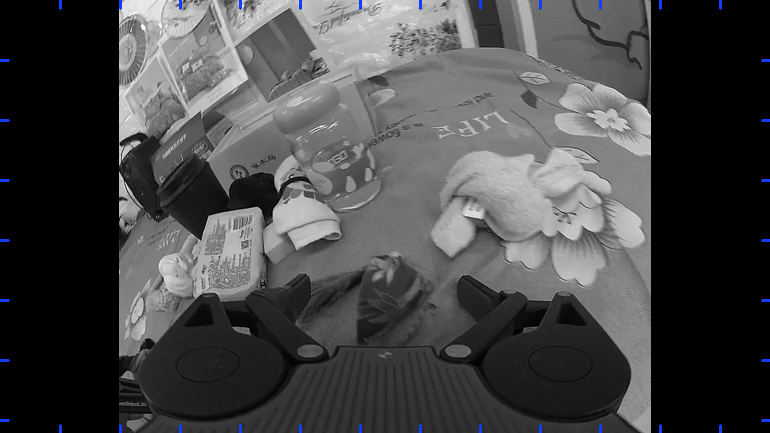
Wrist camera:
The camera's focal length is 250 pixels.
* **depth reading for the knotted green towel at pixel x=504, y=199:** 14.1 cm
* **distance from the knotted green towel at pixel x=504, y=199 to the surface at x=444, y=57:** 45.1 cm
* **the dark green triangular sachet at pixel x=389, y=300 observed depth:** 13.4 cm
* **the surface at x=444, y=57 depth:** 44.8 cm
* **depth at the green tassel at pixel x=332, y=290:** 17.6 cm
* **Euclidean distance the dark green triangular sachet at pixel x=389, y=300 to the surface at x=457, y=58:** 50.0 cm
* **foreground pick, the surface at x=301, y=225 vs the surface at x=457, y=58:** the surface at x=301, y=225
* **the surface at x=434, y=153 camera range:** 27.4 cm
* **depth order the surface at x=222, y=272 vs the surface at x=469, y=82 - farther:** the surface at x=469, y=82
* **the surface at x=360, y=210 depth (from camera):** 24.8 cm
